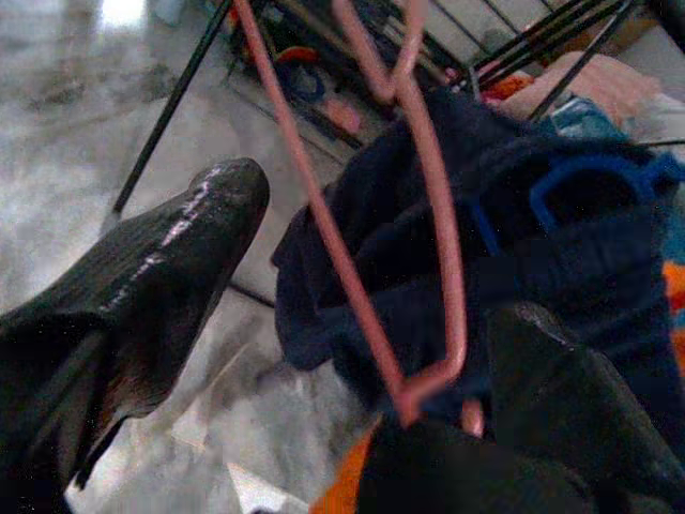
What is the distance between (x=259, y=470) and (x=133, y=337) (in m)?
0.800

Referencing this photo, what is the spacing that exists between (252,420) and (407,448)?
2.645ft

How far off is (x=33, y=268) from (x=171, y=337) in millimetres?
819

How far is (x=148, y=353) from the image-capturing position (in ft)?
0.197

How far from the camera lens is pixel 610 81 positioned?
1.085m

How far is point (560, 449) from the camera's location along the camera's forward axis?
0.244ft

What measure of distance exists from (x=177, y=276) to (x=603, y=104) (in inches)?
49.18

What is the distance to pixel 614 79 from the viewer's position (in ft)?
3.564

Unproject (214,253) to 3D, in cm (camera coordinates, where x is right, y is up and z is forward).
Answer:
(-2.0, 0.0, 6.8)

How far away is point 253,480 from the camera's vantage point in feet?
2.438

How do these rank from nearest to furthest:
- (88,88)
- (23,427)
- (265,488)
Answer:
(23,427) → (265,488) → (88,88)

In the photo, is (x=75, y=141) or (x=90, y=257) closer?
(x=90, y=257)

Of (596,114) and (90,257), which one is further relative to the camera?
(596,114)

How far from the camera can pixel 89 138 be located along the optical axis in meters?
0.904

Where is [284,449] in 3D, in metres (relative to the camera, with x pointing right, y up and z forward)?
(-0.104, -0.362, 0.801)

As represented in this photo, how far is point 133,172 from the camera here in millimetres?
760

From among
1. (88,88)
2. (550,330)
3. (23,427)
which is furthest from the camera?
(88,88)

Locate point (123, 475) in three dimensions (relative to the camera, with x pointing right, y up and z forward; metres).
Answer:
(-0.323, -0.332, 0.647)

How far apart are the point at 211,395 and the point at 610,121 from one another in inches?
39.36

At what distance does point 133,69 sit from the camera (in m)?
1.073

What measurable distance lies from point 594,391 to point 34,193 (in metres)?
0.942

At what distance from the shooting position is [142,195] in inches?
35.66
